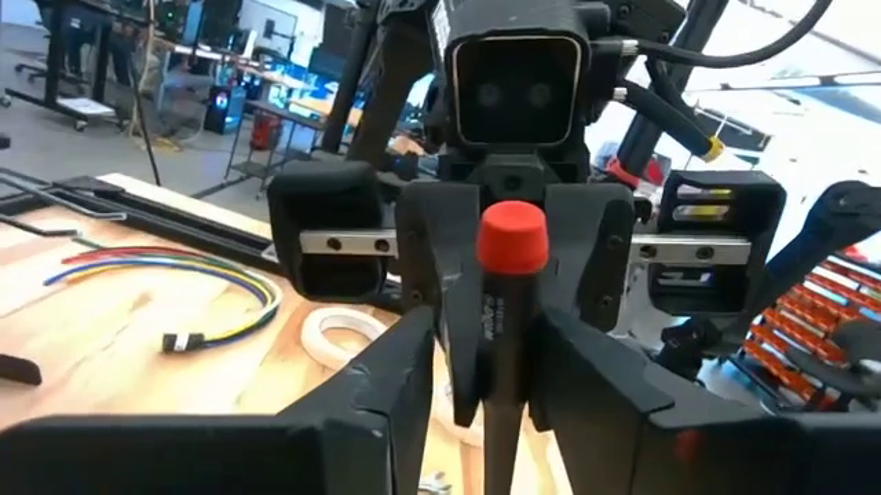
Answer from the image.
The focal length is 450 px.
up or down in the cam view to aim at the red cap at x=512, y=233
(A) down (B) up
(B)
